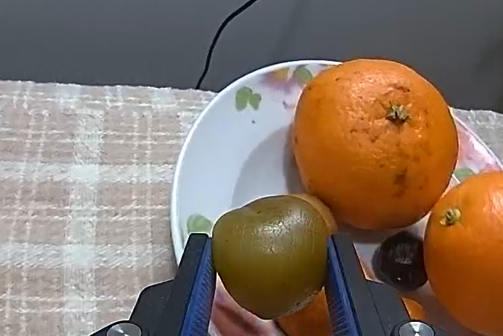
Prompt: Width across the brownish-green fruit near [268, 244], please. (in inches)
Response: 1.2in

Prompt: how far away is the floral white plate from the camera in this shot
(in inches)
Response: 7.2in

